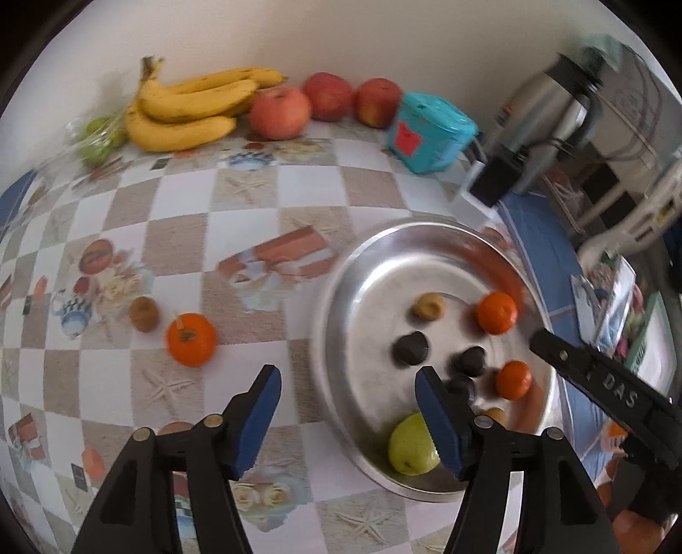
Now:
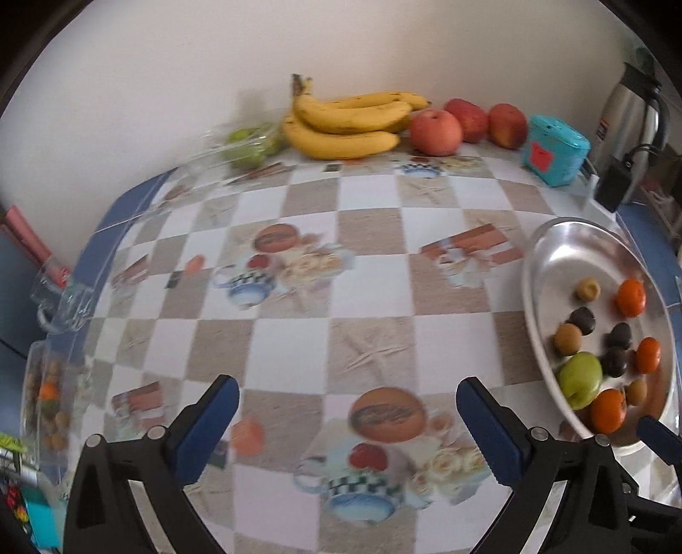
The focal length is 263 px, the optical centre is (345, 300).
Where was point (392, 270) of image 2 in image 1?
[185, 293]
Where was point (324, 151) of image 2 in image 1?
[156, 144]
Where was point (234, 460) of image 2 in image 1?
[91, 485]
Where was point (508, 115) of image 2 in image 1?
[379, 91]
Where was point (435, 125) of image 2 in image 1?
[276, 106]
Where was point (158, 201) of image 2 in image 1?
[24, 206]
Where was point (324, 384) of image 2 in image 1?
[132, 416]
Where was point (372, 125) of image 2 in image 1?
[205, 111]
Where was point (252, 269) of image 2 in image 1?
[76, 294]
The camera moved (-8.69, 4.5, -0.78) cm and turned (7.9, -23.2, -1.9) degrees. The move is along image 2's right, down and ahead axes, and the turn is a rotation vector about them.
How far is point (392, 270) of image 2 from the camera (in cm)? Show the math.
Match in image 1: (185, 293)
Lens distortion: too large to triangulate
Depth ≈ 22.3 cm
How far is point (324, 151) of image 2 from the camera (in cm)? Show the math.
Match in image 1: (156, 144)
Lens distortion: too large to triangulate
Depth ≈ 31.2 cm
